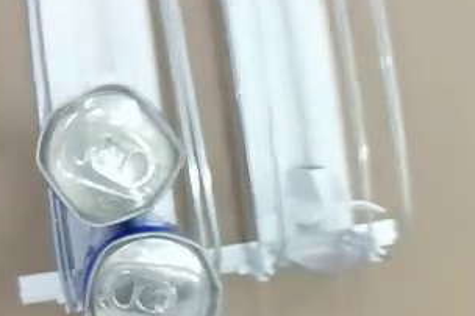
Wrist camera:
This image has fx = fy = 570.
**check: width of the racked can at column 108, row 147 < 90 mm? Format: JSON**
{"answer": true}

